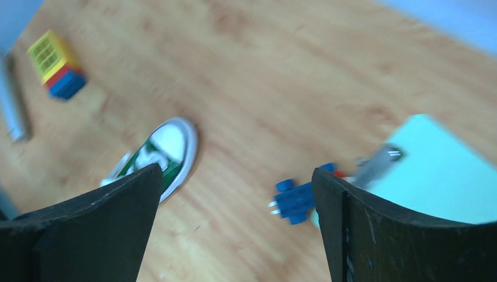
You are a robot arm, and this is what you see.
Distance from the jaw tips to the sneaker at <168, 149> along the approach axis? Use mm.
161 mm
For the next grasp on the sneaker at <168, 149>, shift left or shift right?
left
